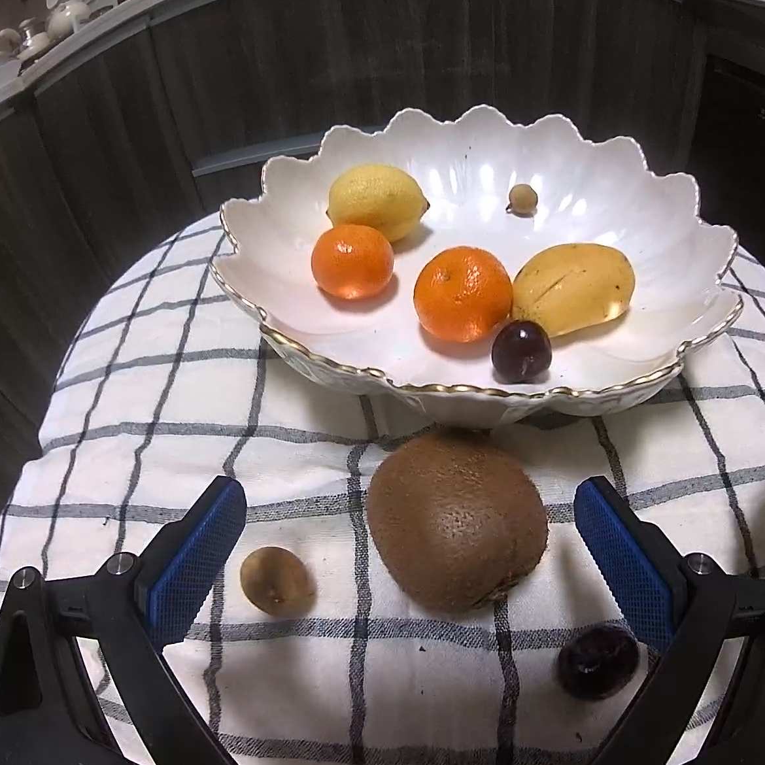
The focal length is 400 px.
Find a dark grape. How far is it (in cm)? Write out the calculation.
Pixel: (520, 351)
Opposite edges: (521, 318), (521, 383)
Apparent size = 383 - 318 = 65 px
Actual size ≈ 2.8 cm
Distance from the camera = focal length × actual size / apparent size = 400 × 2.8 / 65 = 17.2 cm
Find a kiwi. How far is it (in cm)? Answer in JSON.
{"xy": [458, 522], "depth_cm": 10.7}
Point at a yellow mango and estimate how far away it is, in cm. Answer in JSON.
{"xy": [575, 288], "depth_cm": 17.9}
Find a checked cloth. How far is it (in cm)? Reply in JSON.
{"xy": [166, 405], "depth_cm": 19.7}
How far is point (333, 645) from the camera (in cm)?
12.1
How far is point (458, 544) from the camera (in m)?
0.105
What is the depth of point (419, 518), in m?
0.110
